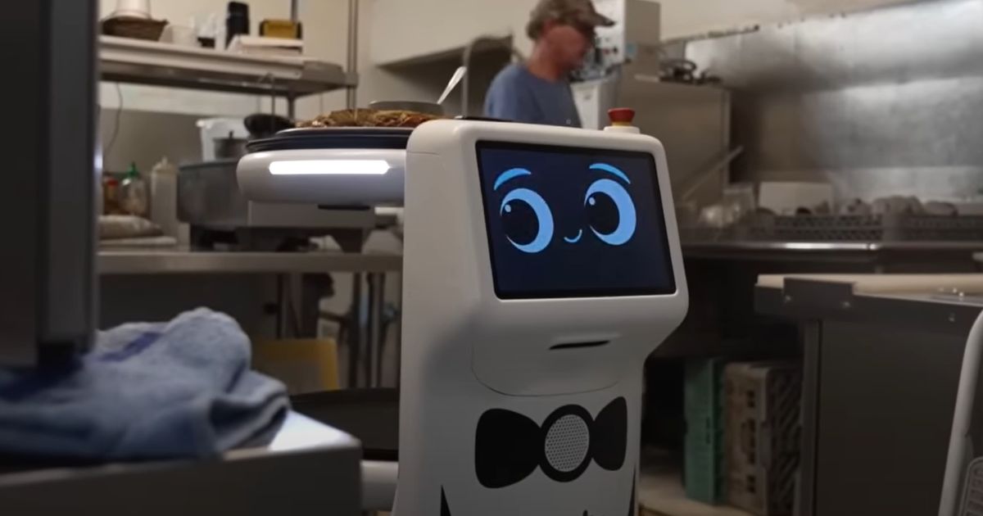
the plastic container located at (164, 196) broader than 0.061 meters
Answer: Yes.
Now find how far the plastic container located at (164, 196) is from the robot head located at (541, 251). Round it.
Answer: 2.5 meters.
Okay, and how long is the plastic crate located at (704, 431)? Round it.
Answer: 0.4 meters.
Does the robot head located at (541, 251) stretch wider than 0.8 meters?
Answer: No.
